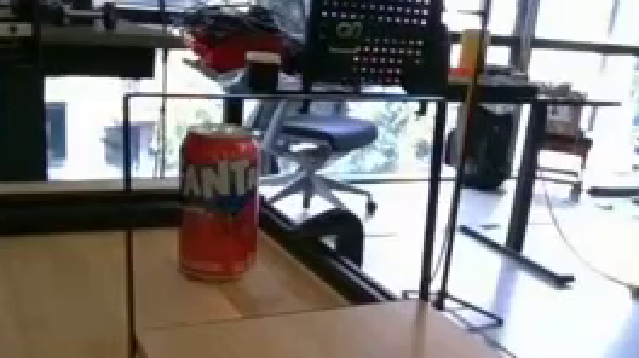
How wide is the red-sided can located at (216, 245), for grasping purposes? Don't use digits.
Six centimetres
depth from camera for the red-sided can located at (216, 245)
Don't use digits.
Sixty-four centimetres
